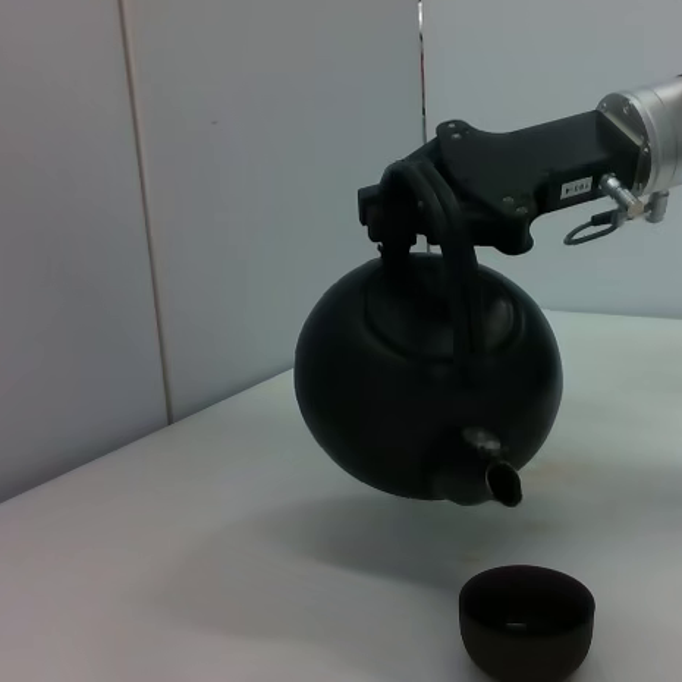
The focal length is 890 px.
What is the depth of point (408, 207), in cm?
40.1
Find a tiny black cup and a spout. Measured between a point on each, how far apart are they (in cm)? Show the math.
Tiny black cup: pixel (528, 618), depth: about 36.6 cm
Spout: pixel (493, 475), depth: about 36.6 cm
Difference in the image plane: about 5.9 cm
Depth difference = 36.6 - 36.6 = 0.0 cm
Total distance = sqrt(difference in the image plane^2 + depth difference^2) = sqrt(5.9^2 + 0.0^2) = 5.9 cm
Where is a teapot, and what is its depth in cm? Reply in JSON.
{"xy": [423, 374], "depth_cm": 38.1}
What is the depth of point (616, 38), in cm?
83.3
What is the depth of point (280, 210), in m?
0.74
